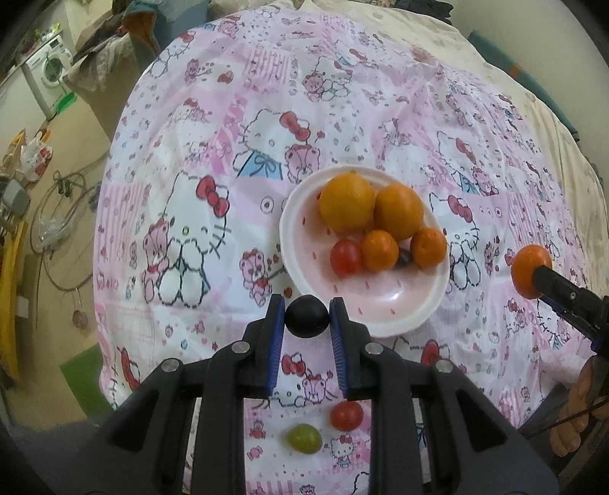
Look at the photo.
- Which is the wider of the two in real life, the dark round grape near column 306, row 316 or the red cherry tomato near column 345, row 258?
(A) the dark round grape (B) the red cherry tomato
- B
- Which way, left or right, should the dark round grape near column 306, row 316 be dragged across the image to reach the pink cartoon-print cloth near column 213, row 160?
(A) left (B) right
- A
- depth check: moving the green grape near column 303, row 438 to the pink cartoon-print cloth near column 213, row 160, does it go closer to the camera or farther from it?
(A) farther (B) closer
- A
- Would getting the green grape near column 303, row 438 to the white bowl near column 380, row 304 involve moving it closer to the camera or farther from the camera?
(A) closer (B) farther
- B
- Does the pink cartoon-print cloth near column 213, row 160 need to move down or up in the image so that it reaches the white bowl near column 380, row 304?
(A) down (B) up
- A
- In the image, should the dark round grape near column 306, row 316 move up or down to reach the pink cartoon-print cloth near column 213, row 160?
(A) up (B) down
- A
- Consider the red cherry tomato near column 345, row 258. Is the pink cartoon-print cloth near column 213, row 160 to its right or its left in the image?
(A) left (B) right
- A
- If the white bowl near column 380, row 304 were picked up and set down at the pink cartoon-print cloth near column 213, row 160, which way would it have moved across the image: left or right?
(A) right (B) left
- B
